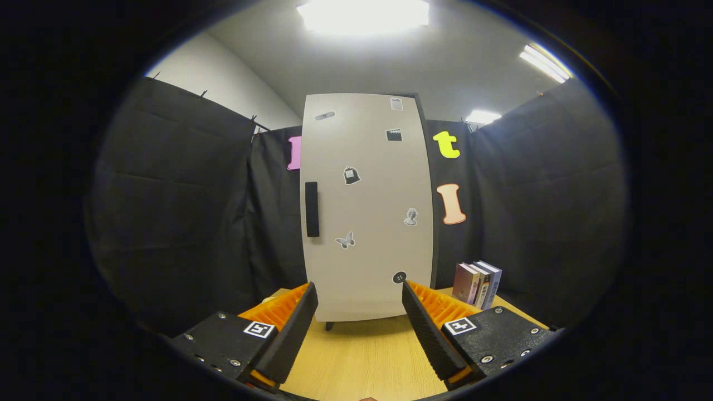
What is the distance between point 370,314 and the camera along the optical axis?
16.27 inches

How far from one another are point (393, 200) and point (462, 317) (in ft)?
1.26

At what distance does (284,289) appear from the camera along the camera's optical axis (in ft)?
2.65

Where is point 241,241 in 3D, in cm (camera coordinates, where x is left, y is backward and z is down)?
(74.1, -94.7, 24.1)

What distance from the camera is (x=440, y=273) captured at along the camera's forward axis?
1005 millimetres

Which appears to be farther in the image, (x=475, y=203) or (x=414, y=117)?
(x=475, y=203)

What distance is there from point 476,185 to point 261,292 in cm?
165.9

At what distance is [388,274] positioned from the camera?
0.43m

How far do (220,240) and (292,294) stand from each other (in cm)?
103.5

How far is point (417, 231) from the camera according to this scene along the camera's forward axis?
1.483 ft

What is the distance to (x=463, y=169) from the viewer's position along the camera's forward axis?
1.10m

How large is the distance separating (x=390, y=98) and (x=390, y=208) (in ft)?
1.29

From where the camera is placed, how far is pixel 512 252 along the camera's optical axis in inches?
29.48

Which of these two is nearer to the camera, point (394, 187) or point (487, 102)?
point (394, 187)

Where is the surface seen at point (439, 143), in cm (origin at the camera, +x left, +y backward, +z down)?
(-56.5, -114.2, -52.1)

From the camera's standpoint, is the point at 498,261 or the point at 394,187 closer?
the point at 394,187

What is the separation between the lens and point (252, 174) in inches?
42.56
